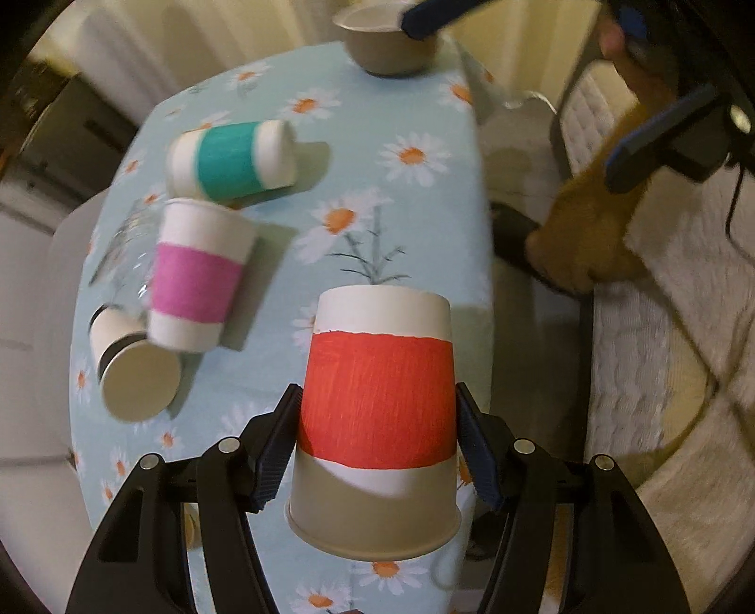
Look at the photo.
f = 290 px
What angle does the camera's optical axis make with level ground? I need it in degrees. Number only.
76
